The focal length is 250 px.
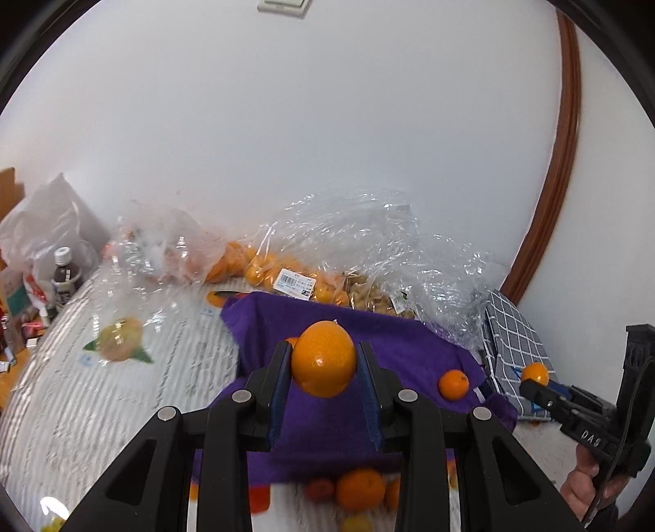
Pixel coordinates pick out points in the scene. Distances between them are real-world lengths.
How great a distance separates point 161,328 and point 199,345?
0.174 feet

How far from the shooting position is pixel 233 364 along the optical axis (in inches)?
9.71

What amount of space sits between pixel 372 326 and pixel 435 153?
368 mm

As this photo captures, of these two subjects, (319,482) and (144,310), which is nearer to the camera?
(319,482)

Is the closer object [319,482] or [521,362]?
[319,482]

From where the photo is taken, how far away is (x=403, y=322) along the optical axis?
1.185 feet

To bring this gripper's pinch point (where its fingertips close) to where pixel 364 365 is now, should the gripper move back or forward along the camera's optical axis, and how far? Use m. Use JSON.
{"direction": "back", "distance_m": 0.032}

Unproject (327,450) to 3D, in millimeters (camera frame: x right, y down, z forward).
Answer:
(4, 147, 188)

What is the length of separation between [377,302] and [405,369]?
12.4 centimetres

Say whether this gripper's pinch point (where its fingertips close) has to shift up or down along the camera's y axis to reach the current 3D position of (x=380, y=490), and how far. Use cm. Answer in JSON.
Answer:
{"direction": "down", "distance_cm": 12.6}

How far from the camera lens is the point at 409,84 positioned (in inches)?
13.51

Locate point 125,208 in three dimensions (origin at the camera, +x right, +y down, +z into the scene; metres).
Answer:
(-0.392, -0.150, 0.368)

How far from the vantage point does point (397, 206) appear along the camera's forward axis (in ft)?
1.537

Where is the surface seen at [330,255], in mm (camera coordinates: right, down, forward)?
(13, -48, 421)

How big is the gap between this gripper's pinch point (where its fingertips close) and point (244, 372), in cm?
12.0

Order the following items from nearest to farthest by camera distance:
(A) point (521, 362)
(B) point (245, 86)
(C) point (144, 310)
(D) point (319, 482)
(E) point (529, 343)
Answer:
(D) point (319, 482), (C) point (144, 310), (B) point (245, 86), (A) point (521, 362), (E) point (529, 343)

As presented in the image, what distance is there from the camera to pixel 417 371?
1.028 feet

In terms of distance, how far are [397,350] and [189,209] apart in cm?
42.7

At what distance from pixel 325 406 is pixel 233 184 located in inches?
14.79

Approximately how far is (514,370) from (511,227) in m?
0.406

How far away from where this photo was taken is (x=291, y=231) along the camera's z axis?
400 millimetres

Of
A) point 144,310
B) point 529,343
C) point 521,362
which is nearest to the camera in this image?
point 144,310

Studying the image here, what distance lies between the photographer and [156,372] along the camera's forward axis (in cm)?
19.7

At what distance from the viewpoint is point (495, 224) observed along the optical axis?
0.527m

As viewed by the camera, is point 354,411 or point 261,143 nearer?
point 354,411

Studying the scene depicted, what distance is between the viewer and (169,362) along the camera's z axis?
21.5 centimetres

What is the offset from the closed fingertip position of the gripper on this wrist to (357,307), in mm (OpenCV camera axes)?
(55, 2, 267)
